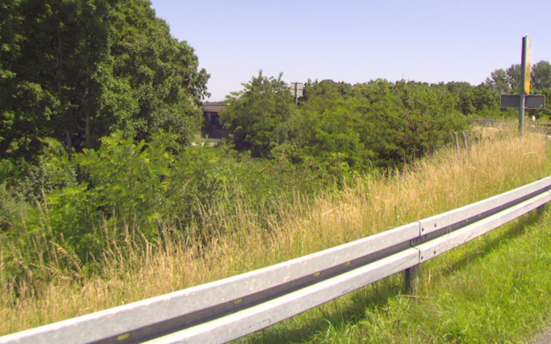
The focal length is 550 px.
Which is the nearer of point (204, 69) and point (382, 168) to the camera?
point (382, 168)

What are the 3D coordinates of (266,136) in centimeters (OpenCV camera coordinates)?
(-108, -375, 5892)

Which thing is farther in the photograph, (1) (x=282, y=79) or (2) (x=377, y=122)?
(1) (x=282, y=79)

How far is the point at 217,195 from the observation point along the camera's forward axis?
943 cm

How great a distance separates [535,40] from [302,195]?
1668 centimetres

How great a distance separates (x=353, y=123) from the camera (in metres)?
25.1

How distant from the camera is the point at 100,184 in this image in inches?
273

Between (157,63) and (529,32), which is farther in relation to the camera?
(157,63)

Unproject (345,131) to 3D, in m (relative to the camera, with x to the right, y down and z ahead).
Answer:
(3.33, -1.87, 26.48)

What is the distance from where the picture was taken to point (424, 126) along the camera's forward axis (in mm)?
24327

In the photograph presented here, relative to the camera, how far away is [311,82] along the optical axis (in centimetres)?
5109

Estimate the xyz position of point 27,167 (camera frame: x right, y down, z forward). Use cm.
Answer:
(-1546, -25, 3296)

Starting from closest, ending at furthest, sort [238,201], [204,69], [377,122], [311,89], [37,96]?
1. [238,201]
2. [377,122]
3. [37,96]
4. [311,89]
5. [204,69]

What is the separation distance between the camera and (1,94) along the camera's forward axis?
26.4 meters

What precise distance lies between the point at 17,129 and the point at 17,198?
6168 millimetres

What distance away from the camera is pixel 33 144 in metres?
30.0

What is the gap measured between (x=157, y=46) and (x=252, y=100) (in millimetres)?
32096

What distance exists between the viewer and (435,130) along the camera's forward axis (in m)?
23.6

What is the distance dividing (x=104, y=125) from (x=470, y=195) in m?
21.5

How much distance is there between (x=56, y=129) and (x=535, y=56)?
75.6ft

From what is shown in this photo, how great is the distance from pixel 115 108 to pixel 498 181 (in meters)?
19.8

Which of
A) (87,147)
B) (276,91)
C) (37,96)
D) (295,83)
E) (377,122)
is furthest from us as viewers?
(295,83)

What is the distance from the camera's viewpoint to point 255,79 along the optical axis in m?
63.7
